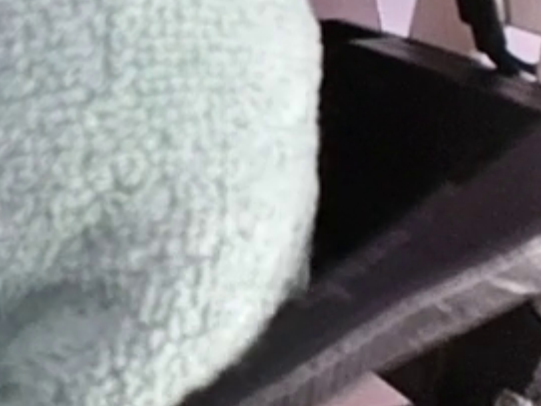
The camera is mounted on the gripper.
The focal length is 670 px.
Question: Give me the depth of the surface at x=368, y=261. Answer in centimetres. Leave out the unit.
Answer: 8.4

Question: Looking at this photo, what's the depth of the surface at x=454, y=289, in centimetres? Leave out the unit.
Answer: 8.0

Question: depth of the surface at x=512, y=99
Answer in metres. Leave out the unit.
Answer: 0.105

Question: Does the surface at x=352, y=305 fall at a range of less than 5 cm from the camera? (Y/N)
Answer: N.

